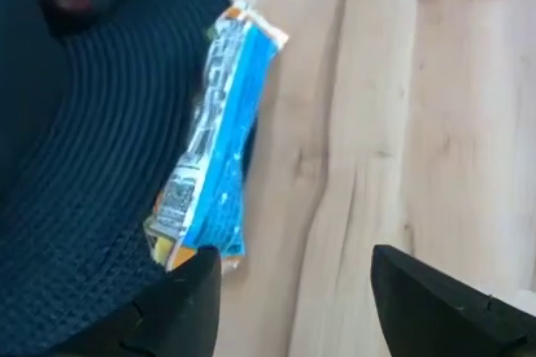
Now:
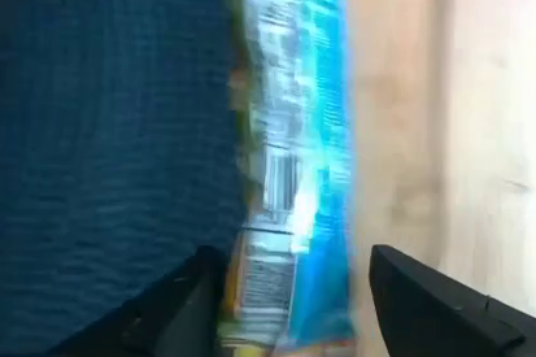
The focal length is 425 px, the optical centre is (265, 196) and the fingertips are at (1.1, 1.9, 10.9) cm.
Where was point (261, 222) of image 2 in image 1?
[183, 161]
